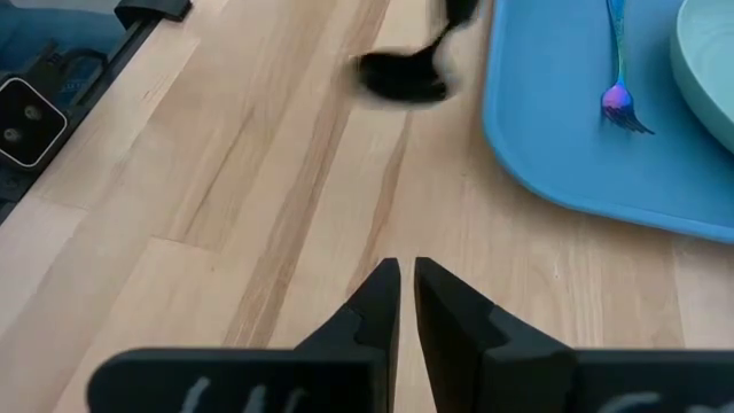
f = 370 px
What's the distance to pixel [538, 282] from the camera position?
22.1 centimeters

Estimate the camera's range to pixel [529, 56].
30.5 centimeters

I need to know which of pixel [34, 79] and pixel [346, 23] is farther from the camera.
Pixel [346, 23]

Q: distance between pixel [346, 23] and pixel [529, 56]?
15.5 centimeters

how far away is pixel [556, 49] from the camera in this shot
31.1 centimeters

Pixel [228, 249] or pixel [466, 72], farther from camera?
Pixel [466, 72]

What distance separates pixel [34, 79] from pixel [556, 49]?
37.7 centimeters

